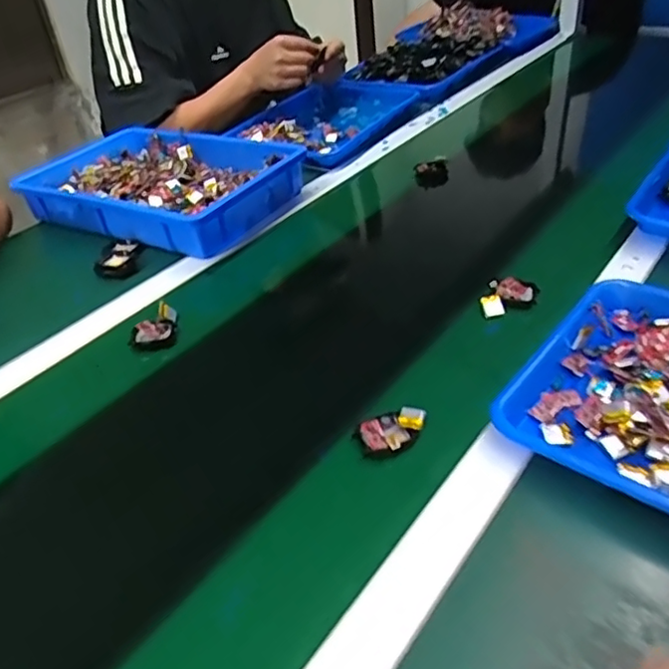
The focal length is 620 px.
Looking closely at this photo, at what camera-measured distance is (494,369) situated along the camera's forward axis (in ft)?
1.95

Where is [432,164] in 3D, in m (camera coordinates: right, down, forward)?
(0.145, -0.250, 0.914)

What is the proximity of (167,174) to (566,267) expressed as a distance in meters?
0.59

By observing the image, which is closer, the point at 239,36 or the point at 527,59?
the point at 239,36

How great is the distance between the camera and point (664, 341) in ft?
1.72

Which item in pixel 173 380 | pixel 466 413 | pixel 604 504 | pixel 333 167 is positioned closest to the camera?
pixel 604 504

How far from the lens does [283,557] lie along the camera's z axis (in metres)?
0.46

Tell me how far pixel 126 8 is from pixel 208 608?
0.97 metres

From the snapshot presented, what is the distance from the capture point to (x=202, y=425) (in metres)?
1.23

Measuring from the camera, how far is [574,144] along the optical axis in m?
1.60

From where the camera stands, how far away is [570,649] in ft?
1.18

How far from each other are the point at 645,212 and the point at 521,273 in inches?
7.84

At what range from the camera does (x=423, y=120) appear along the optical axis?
107.3 cm

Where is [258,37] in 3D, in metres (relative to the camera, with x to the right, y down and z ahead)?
(-0.156, -0.609, 1.270)

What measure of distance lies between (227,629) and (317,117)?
0.96m

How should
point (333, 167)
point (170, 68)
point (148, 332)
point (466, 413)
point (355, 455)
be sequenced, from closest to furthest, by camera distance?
point (355, 455)
point (466, 413)
point (148, 332)
point (333, 167)
point (170, 68)

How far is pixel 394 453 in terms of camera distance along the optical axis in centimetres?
48.6

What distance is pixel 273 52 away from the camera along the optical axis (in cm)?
102.1

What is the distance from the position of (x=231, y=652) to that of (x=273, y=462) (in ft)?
2.79

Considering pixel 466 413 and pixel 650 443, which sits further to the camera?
pixel 466 413

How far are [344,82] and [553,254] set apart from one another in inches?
23.96

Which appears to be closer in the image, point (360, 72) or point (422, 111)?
point (422, 111)

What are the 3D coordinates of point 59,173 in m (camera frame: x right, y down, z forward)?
(-0.412, -0.241, 0.927)
